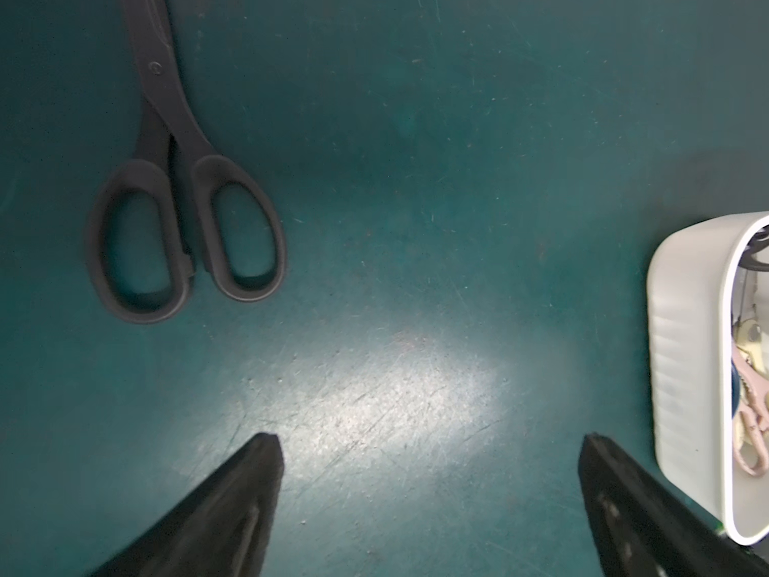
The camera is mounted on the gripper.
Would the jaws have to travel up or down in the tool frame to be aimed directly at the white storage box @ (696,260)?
It's down in the gripper's frame.

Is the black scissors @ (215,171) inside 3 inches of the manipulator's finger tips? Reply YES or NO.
NO

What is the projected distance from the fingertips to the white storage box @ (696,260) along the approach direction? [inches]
About 6.2 inches.

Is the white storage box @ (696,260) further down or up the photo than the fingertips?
In the photo, the white storage box @ (696,260) appears further up.

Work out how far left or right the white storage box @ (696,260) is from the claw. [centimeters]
My estimate is 19.1 centimeters right.

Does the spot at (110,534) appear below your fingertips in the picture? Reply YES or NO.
YES.

